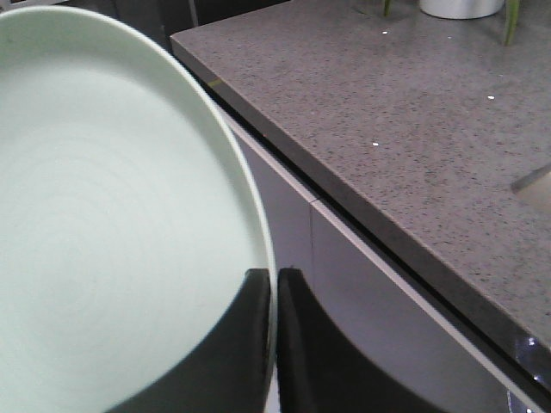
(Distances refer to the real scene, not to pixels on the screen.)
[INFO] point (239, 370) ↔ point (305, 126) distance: 0.468 meters.
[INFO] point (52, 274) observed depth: 0.155 meters.
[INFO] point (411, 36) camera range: 0.695 meters.
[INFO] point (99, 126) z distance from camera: 0.154 meters.
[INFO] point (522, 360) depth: 0.301 meters.
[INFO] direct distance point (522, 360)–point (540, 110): 0.319 meters.
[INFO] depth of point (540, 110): 0.497 meters.
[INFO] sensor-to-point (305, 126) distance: 0.522 meters.
